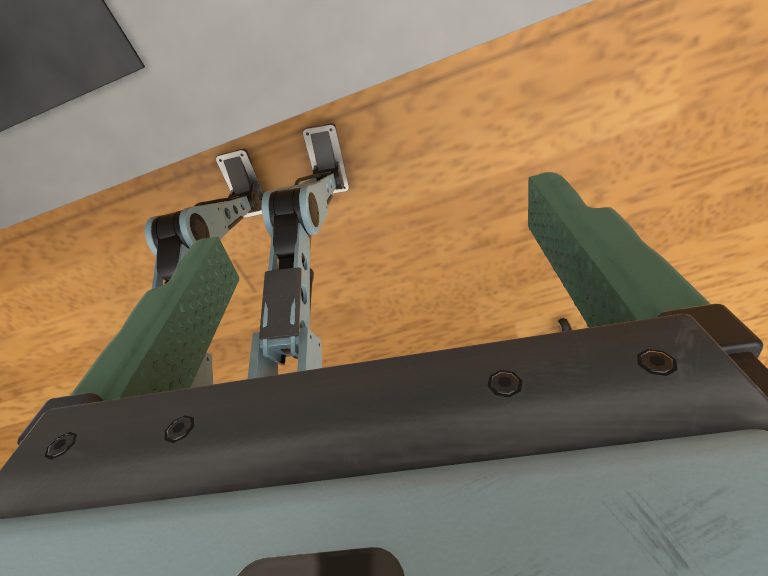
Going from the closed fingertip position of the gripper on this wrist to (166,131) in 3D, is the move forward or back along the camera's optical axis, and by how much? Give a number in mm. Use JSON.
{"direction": "forward", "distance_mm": 143}

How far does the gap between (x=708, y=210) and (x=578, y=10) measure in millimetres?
775

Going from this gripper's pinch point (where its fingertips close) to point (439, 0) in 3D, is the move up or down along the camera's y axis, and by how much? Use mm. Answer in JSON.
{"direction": "up", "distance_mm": 153}

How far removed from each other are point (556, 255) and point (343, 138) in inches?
44.56

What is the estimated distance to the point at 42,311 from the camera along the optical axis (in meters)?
1.525

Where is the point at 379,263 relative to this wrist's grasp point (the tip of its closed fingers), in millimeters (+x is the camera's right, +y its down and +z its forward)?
(-11, -63, 1267)

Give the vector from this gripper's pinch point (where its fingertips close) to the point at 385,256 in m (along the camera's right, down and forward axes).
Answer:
(0.009, -0.086, 1.250)

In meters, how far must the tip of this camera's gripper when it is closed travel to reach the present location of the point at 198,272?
0.061

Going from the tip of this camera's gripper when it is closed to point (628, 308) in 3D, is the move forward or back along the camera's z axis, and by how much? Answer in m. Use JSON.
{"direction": "back", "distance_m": 0.067}

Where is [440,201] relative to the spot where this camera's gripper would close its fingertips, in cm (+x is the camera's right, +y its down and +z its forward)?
(18.0, -24.8, 113.2)

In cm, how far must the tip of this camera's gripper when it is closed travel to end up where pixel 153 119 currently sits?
23.1

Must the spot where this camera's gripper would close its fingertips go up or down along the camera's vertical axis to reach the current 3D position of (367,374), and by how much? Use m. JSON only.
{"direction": "down", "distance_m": 0.035}

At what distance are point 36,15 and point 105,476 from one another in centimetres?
31.8

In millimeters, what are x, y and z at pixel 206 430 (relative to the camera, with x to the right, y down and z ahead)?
(-27, 22, 63)

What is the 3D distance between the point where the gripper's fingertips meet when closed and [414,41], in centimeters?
17.8

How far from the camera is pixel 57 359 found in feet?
5.503

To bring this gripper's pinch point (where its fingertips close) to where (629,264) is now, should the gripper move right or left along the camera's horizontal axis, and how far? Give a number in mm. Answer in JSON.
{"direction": "right", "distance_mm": 59}

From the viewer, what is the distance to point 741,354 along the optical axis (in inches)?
2.76

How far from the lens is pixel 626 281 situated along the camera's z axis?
0.090 meters

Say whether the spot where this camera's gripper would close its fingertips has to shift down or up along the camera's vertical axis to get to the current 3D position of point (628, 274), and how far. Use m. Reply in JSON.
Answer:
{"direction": "down", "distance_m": 0.018}
